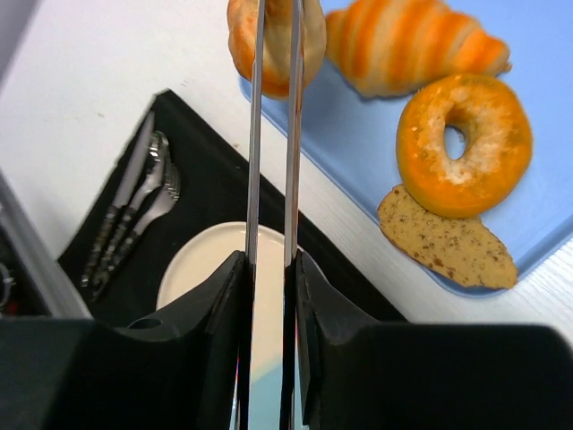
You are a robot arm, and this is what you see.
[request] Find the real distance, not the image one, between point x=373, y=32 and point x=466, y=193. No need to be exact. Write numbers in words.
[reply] thirteen centimetres
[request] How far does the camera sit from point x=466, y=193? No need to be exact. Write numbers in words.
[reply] twenty-two centimetres
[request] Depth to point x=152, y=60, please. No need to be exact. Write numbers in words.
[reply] forty-two centimetres
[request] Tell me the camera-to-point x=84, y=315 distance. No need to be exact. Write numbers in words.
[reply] forty-six centimetres
